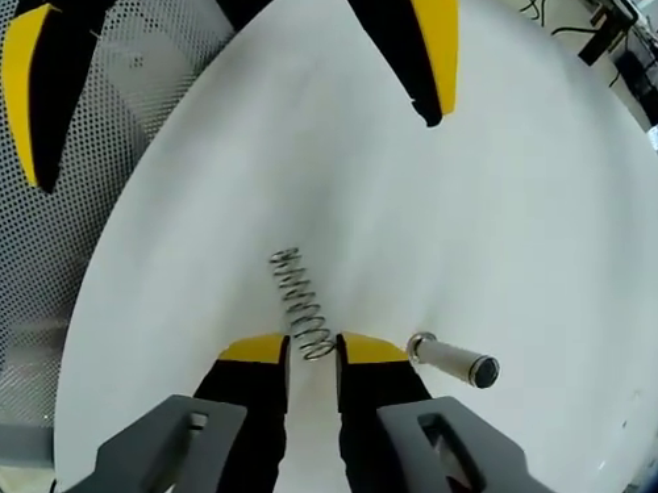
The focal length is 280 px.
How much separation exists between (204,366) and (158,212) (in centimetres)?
8.7

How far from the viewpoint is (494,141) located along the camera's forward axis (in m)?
0.16

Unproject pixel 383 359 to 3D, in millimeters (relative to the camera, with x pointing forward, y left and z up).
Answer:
(90, -19, -39)

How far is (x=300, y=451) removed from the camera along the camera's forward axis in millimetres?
118

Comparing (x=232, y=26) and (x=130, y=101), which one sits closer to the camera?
(x=130, y=101)

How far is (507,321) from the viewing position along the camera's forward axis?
141mm

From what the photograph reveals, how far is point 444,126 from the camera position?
0.16m

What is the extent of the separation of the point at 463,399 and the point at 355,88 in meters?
0.20

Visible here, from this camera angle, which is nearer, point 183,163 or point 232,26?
point 183,163

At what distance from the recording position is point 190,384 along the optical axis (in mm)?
119

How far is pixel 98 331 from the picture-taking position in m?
0.12

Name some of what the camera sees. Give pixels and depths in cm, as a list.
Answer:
- pin [452, 363]: 9.2 cm
- spring [300, 295]: 13.3 cm

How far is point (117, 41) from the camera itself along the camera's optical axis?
0.335 feet

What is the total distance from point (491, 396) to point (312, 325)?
12.1 centimetres

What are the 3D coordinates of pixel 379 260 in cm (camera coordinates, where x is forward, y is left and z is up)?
(14.0, -2.6, -0.8)

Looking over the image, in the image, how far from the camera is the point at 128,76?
12.2 cm

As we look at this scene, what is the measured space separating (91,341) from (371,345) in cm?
15.8
